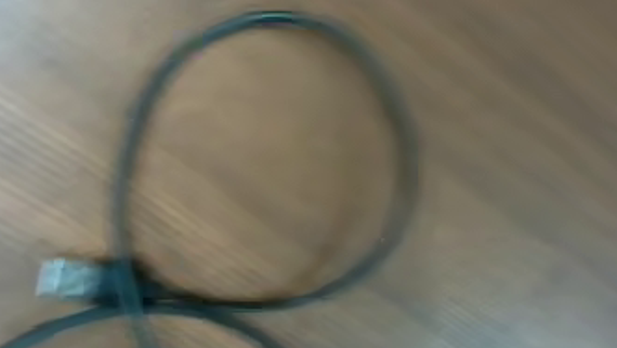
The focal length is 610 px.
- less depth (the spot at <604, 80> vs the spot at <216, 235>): the spot at <216, 235>
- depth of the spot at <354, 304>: 21.6 centimetres
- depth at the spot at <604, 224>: 24.4 centimetres
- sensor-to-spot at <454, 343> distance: 23.0 centimetres
